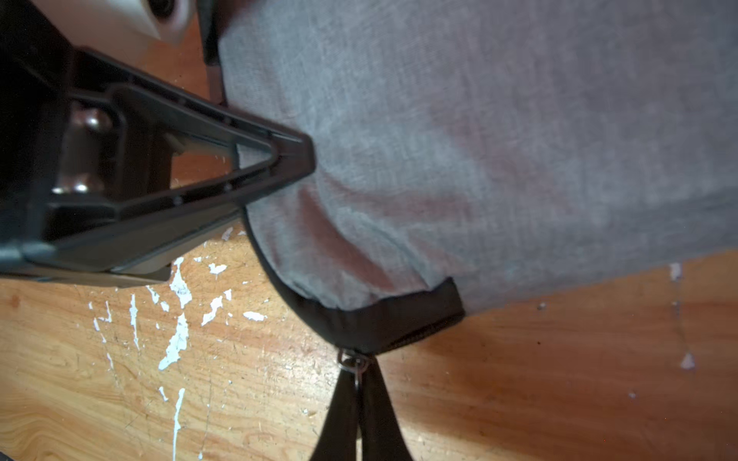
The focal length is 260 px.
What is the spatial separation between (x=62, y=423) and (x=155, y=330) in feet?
0.39

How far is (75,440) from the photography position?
19.6 centimetres

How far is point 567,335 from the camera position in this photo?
0.11 m

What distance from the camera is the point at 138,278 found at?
0.11 m

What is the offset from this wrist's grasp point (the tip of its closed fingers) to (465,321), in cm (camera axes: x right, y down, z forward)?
(4.6, -1.1, 2.4)

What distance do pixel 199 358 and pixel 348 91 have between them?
17.7 centimetres

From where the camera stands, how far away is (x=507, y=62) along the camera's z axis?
0.08m

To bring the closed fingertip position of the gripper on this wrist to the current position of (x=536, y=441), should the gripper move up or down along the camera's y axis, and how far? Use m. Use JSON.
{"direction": "down", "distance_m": 0.031}

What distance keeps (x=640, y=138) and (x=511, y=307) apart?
70 mm

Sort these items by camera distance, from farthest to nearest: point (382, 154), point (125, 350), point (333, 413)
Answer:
point (125, 350), point (382, 154), point (333, 413)

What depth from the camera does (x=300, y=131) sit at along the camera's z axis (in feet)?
0.33

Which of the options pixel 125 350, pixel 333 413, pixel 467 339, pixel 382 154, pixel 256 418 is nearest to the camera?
pixel 333 413

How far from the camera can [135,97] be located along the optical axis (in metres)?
0.09

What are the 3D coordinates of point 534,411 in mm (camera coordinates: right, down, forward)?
(71, 71, 108)

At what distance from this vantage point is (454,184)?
0.09 metres

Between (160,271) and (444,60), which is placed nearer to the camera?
(444,60)

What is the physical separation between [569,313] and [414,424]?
0.270ft

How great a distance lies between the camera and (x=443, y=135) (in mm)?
84

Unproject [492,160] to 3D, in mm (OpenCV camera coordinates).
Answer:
(41, -20, 83)

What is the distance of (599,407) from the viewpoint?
0.10m

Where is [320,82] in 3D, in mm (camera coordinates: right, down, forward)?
(-16, -51, 97)

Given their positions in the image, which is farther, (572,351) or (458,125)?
(572,351)

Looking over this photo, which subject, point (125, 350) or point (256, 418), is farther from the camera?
point (125, 350)

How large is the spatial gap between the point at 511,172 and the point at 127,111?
0.445ft

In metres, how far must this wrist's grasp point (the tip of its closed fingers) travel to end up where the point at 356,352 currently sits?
0.009

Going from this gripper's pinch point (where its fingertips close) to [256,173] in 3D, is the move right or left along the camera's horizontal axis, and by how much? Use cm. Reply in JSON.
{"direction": "left", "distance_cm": 4.0}

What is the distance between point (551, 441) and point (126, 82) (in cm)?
20.8
